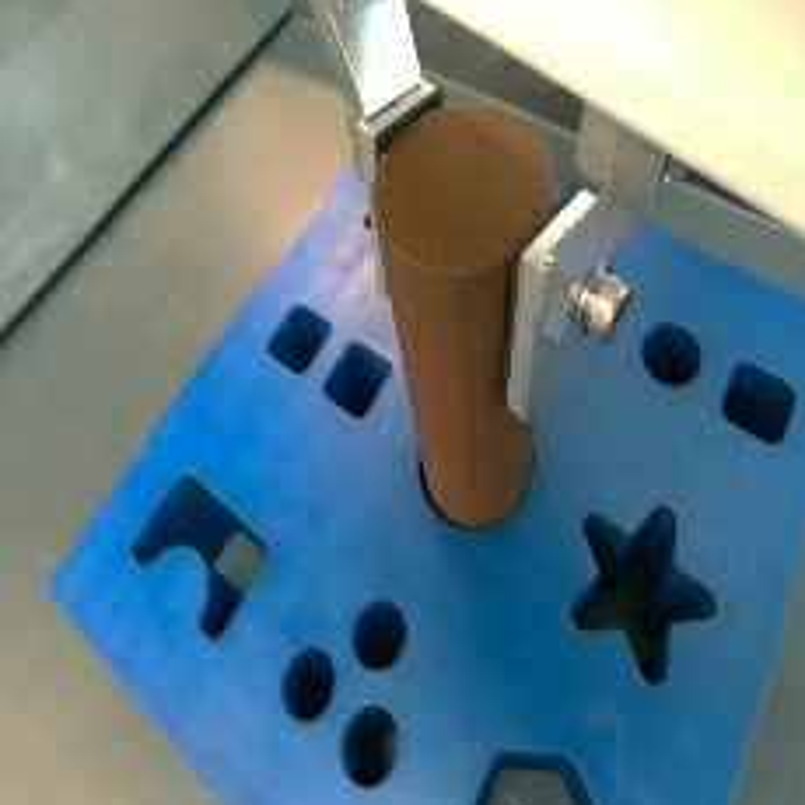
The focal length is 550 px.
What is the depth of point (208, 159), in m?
0.361
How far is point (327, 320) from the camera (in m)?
0.238
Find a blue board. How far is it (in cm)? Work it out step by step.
Position in the image: (274, 582)
Opposite edges: (137, 457), (776, 640)
Apparent size = sqrt((776 - 137)**2 + (640 - 457)**2) = 665 px
Physical size ~ 23.8 cm
Depth = focal length * physical size / apparent size = 550 * 23.8 / 665 = 19.7 cm
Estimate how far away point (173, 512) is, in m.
0.221
